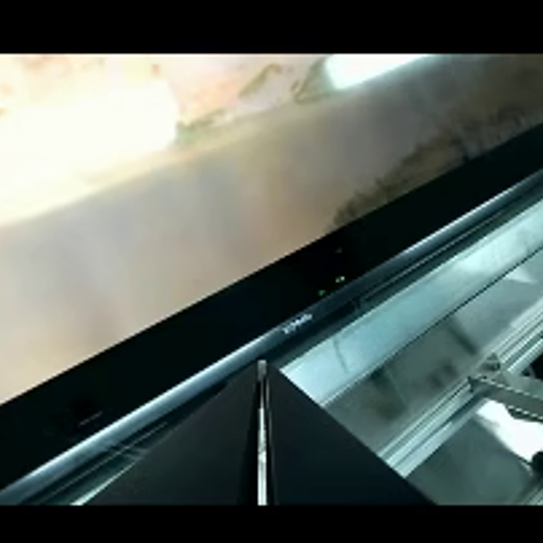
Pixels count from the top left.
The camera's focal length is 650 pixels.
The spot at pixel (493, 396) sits 19.8in from the camera.
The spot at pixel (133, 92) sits 17.1in from the camera.
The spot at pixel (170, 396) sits 16.4in from the camera.
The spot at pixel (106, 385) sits 15.6in from the camera.
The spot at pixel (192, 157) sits 17.8in from the camera.
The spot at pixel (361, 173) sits 21.0in from the camera.
